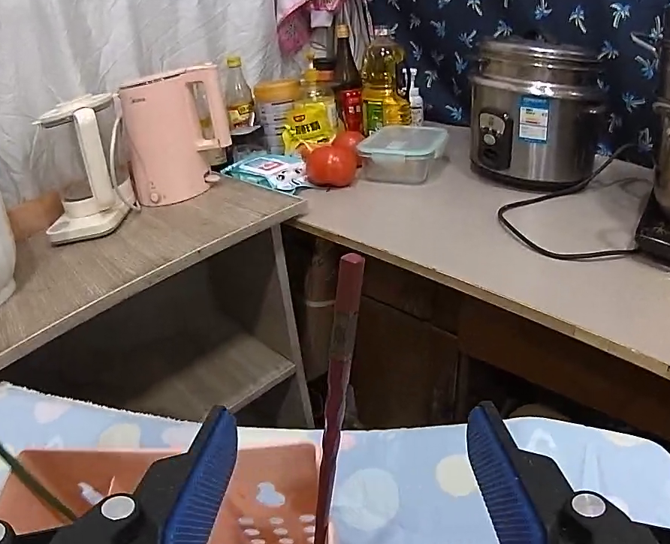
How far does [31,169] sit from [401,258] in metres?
0.714

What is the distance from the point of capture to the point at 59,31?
0.661m

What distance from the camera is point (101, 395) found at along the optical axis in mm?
859

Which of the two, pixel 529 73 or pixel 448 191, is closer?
pixel 529 73

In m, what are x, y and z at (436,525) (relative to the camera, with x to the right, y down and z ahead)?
(0.073, 0.183, 0.296)

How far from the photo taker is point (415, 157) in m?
0.786

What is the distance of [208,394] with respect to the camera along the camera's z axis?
34.00 inches

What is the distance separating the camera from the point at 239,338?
3.293ft

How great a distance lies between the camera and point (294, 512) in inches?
9.59

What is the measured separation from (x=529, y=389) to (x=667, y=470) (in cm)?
65.3

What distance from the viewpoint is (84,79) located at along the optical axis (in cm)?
75.1

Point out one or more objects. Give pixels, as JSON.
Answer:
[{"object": "dark red chopstick", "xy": [339, 396]}]

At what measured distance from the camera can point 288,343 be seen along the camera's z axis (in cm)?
90.4

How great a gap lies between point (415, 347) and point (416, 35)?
825 millimetres

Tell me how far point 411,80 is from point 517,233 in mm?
620

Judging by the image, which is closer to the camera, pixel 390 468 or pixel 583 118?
pixel 390 468

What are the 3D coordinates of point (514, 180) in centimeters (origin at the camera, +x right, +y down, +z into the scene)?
(31.4, -16.4, 76.6)

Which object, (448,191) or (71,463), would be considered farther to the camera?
(448,191)
